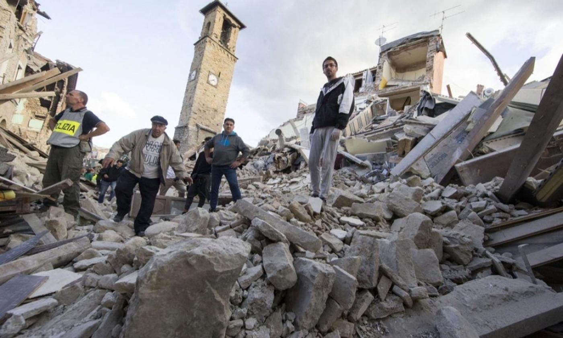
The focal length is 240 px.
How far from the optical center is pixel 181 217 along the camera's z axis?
3596mm

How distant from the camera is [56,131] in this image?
3154 mm

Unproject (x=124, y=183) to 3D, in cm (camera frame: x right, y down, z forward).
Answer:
(-204, 19, 312)

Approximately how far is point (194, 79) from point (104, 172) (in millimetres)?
12121

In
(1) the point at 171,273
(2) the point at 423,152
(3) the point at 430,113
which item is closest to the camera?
(1) the point at 171,273

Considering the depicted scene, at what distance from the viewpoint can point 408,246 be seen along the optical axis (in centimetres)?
207

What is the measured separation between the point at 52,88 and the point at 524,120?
26.0m

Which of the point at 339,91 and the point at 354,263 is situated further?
the point at 339,91

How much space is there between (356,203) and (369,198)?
655mm

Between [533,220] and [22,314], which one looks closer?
[22,314]

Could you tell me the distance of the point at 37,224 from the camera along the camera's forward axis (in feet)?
8.75

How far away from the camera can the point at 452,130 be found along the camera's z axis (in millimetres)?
5125

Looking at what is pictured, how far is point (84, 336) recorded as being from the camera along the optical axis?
1.20 metres

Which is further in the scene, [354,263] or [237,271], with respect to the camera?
[354,263]

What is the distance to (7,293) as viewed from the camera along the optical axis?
151 cm

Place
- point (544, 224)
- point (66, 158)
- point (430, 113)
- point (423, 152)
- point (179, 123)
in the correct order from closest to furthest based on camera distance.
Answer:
point (544, 224)
point (66, 158)
point (423, 152)
point (430, 113)
point (179, 123)

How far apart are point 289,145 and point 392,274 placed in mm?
7267

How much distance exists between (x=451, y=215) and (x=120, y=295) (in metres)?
3.55

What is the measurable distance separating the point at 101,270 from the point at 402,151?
19.1 feet

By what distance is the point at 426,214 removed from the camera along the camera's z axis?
10.4 ft

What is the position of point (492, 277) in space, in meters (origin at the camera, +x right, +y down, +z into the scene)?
(1.82, 0.94, 2.07)

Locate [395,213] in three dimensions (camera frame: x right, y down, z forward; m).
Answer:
(1.49, 0.58, 3.13)

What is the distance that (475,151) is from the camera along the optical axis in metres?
4.98
